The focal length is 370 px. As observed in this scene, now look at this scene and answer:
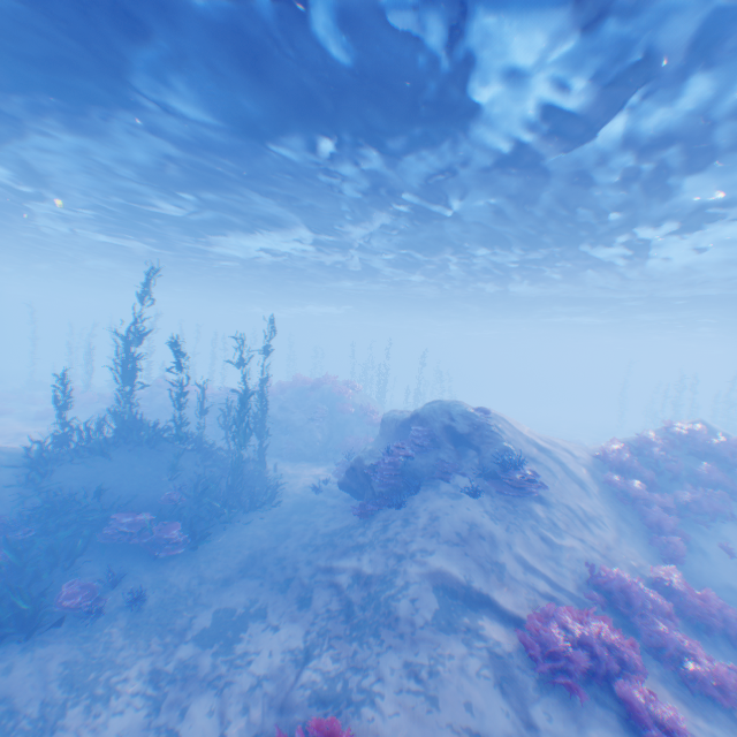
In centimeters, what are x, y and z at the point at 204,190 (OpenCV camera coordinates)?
(-709, -769, 1593)

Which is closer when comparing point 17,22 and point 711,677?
point 711,677

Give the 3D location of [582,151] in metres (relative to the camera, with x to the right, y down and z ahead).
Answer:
(6.30, -6.40, 10.87)

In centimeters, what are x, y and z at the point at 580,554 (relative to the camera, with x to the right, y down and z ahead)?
(569, 498, 988)

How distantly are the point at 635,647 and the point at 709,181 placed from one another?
13670mm

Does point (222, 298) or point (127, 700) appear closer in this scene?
point (127, 700)

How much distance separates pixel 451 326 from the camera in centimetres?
6159

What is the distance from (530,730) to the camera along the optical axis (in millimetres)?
6008

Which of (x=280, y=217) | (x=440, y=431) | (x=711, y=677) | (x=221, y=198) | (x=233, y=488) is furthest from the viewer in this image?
(x=280, y=217)

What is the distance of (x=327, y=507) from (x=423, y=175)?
12530mm

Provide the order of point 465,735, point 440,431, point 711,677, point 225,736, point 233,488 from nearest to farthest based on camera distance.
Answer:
point 465,735
point 225,736
point 711,677
point 440,431
point 233,488

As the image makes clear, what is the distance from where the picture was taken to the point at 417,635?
7609 mm

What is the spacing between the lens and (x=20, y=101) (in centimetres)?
1083

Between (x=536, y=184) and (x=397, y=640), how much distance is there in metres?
14.3

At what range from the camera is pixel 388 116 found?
10078mm

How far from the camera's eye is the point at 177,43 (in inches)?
323

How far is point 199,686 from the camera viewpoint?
7578 mm

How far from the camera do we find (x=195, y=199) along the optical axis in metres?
17.0

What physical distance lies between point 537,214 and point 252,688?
17.9m

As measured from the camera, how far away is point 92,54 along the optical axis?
8.77 metres

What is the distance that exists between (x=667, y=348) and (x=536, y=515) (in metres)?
75.4

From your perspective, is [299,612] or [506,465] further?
[506,465]

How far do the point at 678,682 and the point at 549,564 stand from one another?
2872 millimetres
